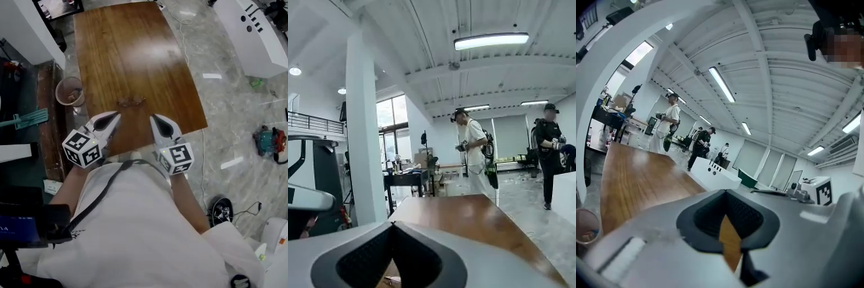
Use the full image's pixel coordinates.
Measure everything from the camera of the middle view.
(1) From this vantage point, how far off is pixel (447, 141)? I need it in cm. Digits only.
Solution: 616.6
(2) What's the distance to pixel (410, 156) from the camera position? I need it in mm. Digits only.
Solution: 6285
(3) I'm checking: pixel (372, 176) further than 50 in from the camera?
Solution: no
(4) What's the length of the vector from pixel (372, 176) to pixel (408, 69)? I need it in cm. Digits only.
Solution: 247.4
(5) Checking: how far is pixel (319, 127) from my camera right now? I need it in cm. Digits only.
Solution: 522.0
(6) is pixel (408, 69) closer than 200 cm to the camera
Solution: no
